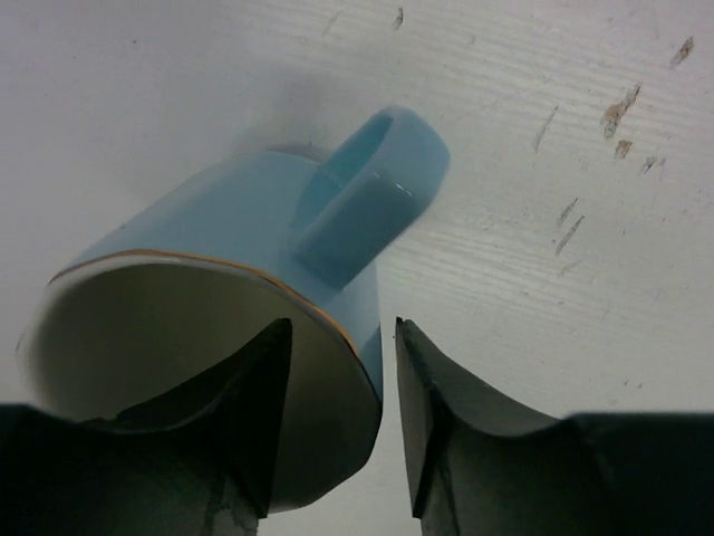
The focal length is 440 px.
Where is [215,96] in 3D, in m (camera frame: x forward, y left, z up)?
(0.178, 0.061, 0.072)

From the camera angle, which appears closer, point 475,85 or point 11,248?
point 475,85

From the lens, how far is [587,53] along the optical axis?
6.40 inches

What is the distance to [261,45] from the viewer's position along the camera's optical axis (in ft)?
0.551

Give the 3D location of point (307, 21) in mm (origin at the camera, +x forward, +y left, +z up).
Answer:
(164, 21, 95)

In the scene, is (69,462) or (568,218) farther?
(568,218)

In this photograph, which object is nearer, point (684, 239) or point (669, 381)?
point (684, 239)

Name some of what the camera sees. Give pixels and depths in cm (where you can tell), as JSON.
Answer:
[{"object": "counter", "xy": [558, 335], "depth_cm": 21.7}, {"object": "light blue mug", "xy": [257, 212]}]

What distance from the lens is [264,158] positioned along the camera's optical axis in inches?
6.86

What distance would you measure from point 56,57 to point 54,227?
0.078 m

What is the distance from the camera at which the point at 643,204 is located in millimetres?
186

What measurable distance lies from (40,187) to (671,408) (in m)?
0.338

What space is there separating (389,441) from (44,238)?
0.699 feet

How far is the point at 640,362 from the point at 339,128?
0.190 meters

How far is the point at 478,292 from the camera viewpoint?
210 mm

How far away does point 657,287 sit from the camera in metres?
0.203

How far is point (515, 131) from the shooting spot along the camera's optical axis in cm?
17.6

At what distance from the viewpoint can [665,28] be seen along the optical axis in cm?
15.8
